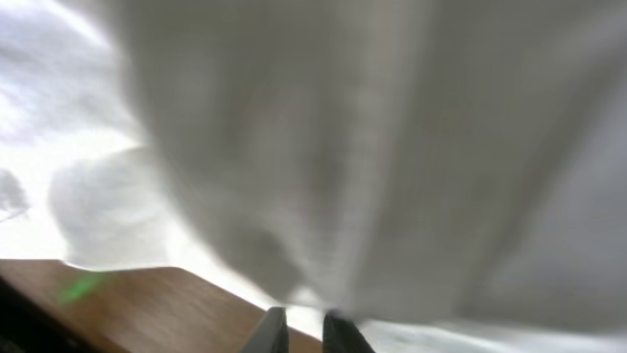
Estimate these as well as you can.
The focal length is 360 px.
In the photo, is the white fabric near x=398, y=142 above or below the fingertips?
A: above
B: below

A: above

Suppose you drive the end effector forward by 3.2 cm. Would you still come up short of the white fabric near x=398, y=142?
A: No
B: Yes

A: No

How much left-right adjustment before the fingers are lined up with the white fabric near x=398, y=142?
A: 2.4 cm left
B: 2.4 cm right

B: 2.4 cm right

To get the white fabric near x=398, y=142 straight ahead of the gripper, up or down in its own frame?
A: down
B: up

B: up

